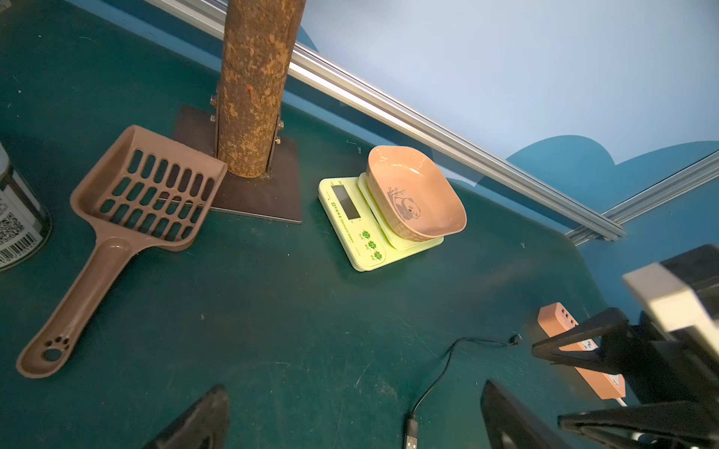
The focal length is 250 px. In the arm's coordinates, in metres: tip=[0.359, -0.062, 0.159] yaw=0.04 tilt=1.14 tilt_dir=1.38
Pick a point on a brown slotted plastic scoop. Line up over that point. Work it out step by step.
Brown slotted plastic scoop: pixel (98, 272)
Going straight down, the gripper lands at: (272, 409)
Error right in the image: about -0.142 m
Error up in the image: about 0.074 m
Image right, in the arm's axes = (cos(yaw), sin(yaw)) = (cos(0.04), sin(0.04)) = (0.999, 0.040)
Image up, in the arm's axes = (-sin(yaw), cos(yaw)) = (-0.040, 0.999)
Move = error right * image right + error up * image up = -0.142 * (0.999, 0.040) + 0.074 * (-0.040, 0.999) = (-0.145, 0.068) m
New position = tip + move = (0.359, -0.062) + (-0.145, 0.068) = (0.214, 0.006) m
Length of the move = sqrt((-0.145)^2 + 0.068^2) = 0.160 m
Lined up before the move (within 0.02 m)? 0.160 >= 0.02, so no
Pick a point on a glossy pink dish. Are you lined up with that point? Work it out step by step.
Glossy pink dish: pixel (416, 195)
Going straight down, the gripper lands at: (272, 409)
Error right in the image: about 0.150 m
Error up in the image: about 0.248 m
Image right, in the arm's axes = (cos(yaw), sin(yaw)) = (cos(0.04), sin(0.04)) = (0.999, 0.040)
Image up, in the arm's axes = (-sin(yaw), cos(yaw)) = (-0.040, 0.999)
Move = error right * image right + error up * image up = 0.150 * (0.999, 0.040) + 0.248 * (-0.040, 0.999) = (0.140, 0.254) m
New position = tip + move = (0.359, -0.062) + (0.140, 0.254) = (0.499, 0.192) m
Length of the move = sqrt(0.140^2 + 0.254^2) = 0.290 m
Lined up (within 0.02 m)? 0.290 >= 0.02, so no
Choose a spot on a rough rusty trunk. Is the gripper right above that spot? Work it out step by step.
Rough rusty trunk: pixel (255, 85)
Going straight down, the gripper lands at: (272, 409)
Error right in the image: about -0.078 m
Error up in the image: about 0.212 m
Image right, in the arm's axes = (cos(yaw), sin(yaw)) = (cos(0.04), sin(0.04)) = (0.999, 0.040)
Image up, in the arm's axes = (-sin(yaw), cos(yaw)) = (-0.040, 0.999)
Move = error right * image right + error up * image up = -0.078 * (0.999, 0.040) + 0.212 * (-0.040, 0.999) = (-0.086, 0.209) m
New position = tip + move = (0.359, -0.062) + (-0.086, 0.209) = (0.273, 0.147) m
Length of the move = sqrt((-0.086)^2 + 0.209^2) = 0.226 m
Lined up (within 0.02 m)? 0.226 >= 0.02, so no
